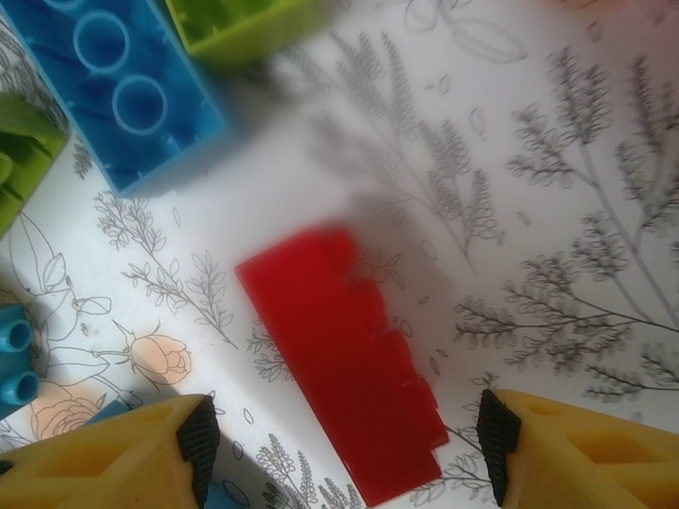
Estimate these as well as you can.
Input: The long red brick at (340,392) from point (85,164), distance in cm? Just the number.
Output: 9.7
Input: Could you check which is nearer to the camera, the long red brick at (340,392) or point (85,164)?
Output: long red brick at (340,392)
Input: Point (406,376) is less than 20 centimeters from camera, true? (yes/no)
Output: Yes
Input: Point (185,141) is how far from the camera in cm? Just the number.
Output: 10.7
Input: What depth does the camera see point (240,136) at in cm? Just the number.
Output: 10.4
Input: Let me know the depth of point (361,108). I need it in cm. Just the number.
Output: 11.2
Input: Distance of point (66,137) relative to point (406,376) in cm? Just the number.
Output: 11.5
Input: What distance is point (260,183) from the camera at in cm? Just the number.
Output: 11.7
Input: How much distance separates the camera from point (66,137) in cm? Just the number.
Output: 11.8
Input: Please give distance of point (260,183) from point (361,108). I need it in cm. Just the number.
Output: 3.5
